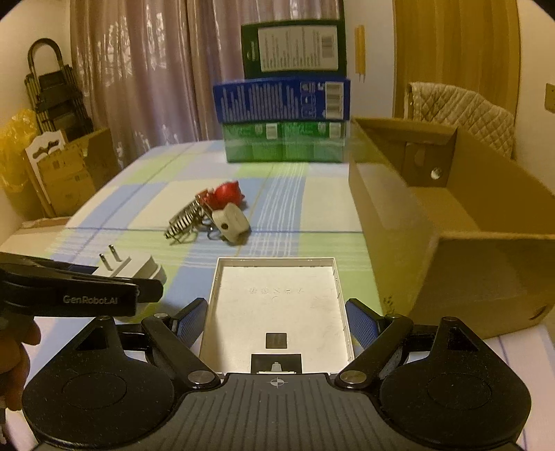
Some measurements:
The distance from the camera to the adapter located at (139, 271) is 189 mm.
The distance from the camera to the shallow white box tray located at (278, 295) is 154 mm.
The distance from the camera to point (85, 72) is 1223 mm.
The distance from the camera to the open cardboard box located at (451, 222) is 350 mm.
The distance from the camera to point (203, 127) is 1447 mm.
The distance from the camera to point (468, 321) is 167 mm.
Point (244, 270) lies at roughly 168 mm from the camera.
